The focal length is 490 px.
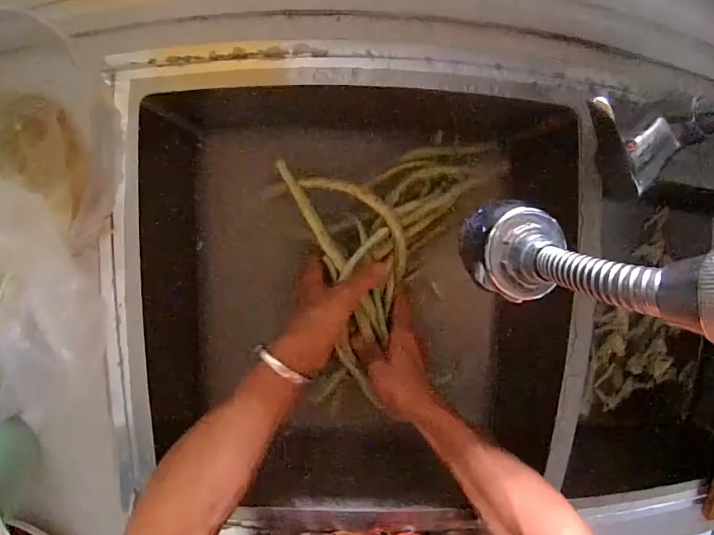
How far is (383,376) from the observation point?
1.508 ft

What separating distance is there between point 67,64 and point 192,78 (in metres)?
0.11

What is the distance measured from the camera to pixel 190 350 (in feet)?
1.68

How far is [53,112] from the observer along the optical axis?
1.087ft

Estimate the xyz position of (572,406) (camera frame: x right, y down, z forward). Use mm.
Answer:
(198, 119, 402)

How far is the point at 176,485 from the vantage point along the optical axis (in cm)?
30.6

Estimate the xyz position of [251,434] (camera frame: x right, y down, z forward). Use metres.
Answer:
(-0.080, 0.129, 0.358)

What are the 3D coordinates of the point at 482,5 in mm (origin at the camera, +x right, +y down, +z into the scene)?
(104, -204, 337)

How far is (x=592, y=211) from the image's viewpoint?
0.38 meters

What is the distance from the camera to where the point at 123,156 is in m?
0.36

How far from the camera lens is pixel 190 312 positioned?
1.678 feet

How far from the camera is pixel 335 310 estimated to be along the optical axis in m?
0.43

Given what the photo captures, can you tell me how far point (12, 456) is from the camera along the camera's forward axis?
0.38 m
